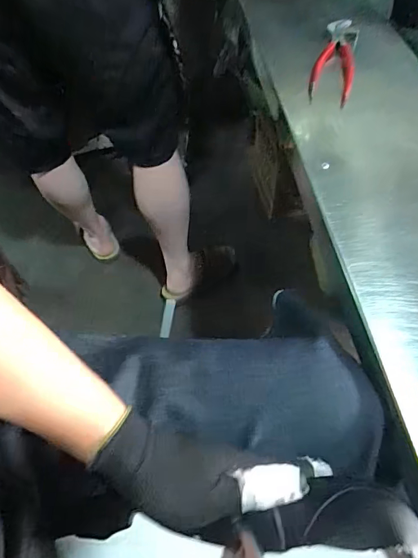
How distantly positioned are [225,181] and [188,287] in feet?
1.08

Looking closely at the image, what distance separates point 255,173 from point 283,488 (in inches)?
34.67

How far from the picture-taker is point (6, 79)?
833 mm

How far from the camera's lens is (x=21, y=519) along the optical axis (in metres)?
0.32

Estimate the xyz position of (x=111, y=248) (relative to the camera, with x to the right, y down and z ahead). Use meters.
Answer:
(-0.302, -0.093, 1.262)

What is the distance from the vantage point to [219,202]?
43.20 inches

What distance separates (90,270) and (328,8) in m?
0.98

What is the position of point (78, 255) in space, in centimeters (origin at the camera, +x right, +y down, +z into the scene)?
(-40.8, -7.3, 127.9)

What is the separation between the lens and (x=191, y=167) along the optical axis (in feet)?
3.50

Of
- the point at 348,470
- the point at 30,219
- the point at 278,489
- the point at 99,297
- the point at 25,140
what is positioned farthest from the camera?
the point at 99,297

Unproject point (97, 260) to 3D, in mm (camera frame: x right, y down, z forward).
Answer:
(-350, -59, 1287)

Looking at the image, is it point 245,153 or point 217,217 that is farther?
point 217,217

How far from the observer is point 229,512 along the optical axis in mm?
269

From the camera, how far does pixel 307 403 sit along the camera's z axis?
0.35 metres

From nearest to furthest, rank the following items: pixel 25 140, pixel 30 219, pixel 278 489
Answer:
pixel 278 489 < pixel 25 140 < pixel 30 219

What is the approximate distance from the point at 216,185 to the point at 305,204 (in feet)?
0.81

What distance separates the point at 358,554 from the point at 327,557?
1.9 cm

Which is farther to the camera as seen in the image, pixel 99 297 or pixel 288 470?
pixel 99 297

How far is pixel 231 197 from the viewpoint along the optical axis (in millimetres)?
1087

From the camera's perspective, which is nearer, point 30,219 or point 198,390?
point 198,390

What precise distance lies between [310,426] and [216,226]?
830mm

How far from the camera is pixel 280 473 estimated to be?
0.918 feet

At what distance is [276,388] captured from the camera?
36.0 cm
